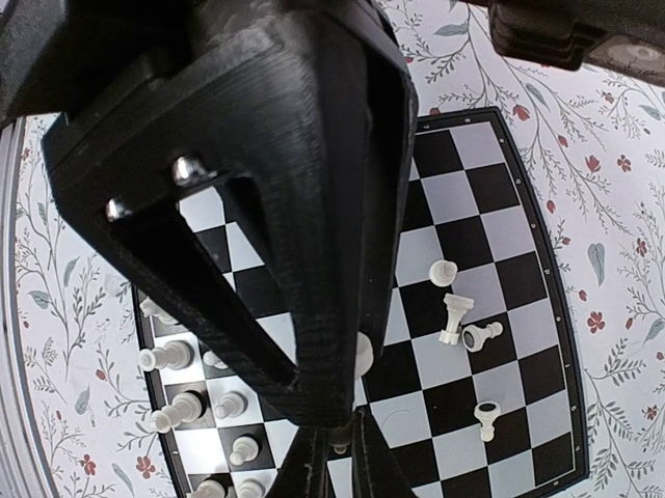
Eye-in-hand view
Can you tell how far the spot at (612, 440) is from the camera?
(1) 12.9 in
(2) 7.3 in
2

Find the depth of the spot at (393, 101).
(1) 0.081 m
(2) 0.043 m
1

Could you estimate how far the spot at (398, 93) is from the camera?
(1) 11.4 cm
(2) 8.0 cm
2

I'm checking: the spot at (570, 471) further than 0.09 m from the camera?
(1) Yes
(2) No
1

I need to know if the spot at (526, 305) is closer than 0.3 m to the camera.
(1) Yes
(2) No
1

